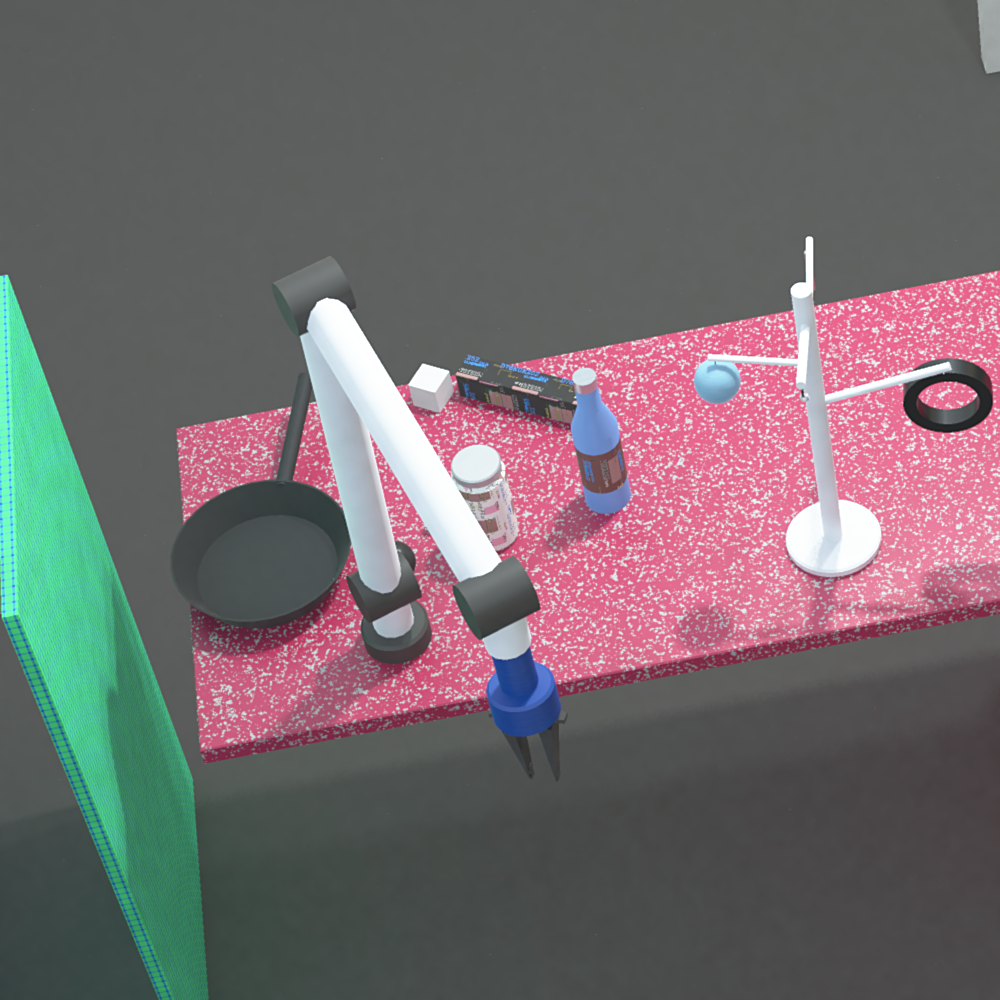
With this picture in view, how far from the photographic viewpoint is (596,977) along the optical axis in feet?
16.72

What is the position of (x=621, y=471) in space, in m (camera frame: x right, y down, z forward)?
(0.156, -0.037, 4.594)

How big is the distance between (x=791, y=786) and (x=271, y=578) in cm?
100.5

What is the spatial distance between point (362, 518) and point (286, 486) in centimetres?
40.6

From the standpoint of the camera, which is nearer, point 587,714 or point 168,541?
point 587,714

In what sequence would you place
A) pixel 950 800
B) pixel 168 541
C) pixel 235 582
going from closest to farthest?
1. pixel 235 582
2. pixel 950 800
3. pixel 168 541

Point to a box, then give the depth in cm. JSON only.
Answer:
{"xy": [517, 388], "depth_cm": 474.6}

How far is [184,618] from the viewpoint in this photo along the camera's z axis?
18.564 feet

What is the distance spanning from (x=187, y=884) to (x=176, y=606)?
0.63 m

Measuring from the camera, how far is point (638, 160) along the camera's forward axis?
20.286ft

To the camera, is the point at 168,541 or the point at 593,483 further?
the point at 168,541

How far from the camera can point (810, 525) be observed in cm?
455.1

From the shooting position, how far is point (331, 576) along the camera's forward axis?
4.63 metres

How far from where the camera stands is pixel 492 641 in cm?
387.2

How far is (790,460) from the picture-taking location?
4.65 metres

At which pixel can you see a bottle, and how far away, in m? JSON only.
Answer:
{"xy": [598, 448], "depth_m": 4.541}

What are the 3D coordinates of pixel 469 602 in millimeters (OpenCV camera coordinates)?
(-33, 110, 3820)

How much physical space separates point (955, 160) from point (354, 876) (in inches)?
66.80

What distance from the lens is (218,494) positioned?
4.70 metres
